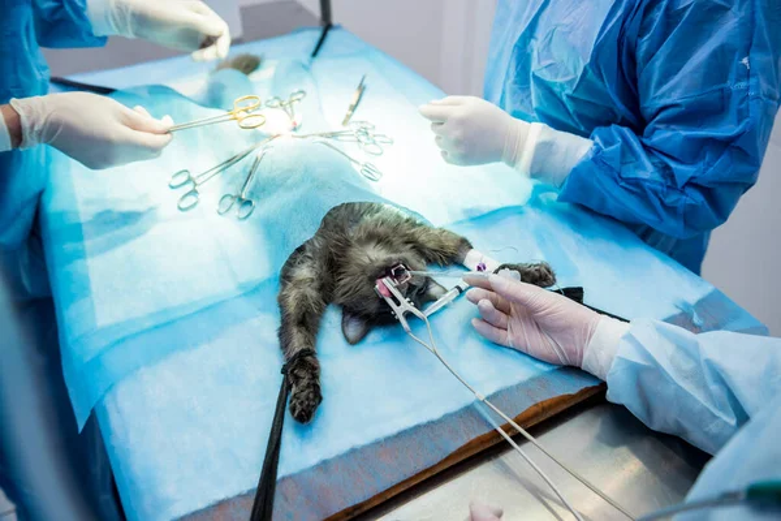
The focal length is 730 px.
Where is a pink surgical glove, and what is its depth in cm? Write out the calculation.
Position in the image: (531, 319)
Opposite edges: (467, 293), (587, 343)
Span in the image = √((587 - 467)² + (343 - 293)²) = 130 px
Real span ≈ 13.1 cm
Distance = focal length · real span / span in the image = 730 · 13.1 / 130 = 73.6 cm
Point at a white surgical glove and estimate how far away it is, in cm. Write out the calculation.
Position in the image: (501, 140)
Opposite edges: (421, 112), (578, 162)
Span in the image = √((578 - 421)² + (162 - 112)²) = 165 px
Real span ≈ 20.7 cm
Distance = focal length · real span / span in the image = 730 · 20.7 / 165 = 91.6 cm
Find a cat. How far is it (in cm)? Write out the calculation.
Position in the image: (356, 279)
Opposite edges: (280, 336), (444, 229)
Span in the image = √((444 - 280)² + (336 - 229)²) = 196 px
Real span ≈ 22.1 cm
Distance = focal length · real span / span in the image = 730 · 22.1 / 196 = 82.3 cm
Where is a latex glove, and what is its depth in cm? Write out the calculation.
Position in the image: (91, 128)
Opposite edges: (11, 104), (169, 141)
Span in the image = √((169 - 11)² + (141 - 104)²) = 162 px
Real span ≈ 19.5 cm
Distance = focal length · real span / span in the image = 730 · 19.5 / 162 = 87.9 cm
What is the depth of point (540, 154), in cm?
89.6
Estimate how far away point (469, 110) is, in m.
0.903
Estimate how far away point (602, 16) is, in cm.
81.9
